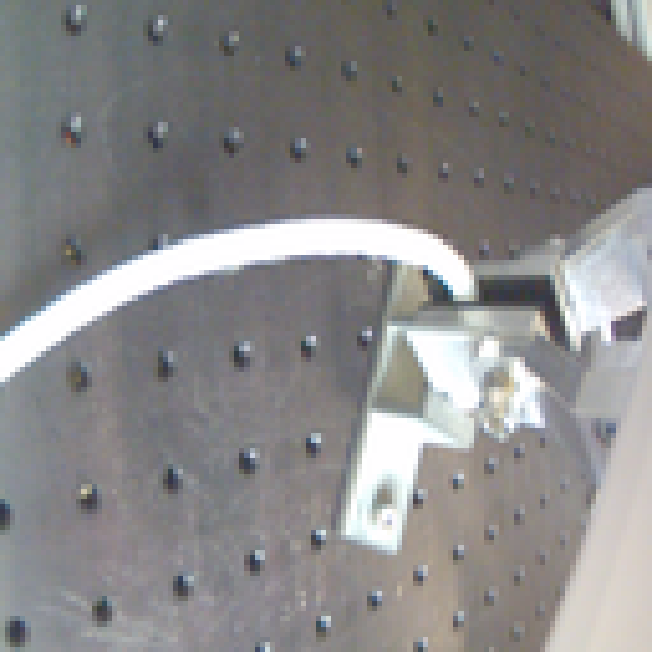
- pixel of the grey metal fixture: (425, 415)
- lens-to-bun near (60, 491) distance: Not in frame.
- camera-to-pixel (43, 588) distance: 12.4 cm.
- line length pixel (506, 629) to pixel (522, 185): 17.1 cm.
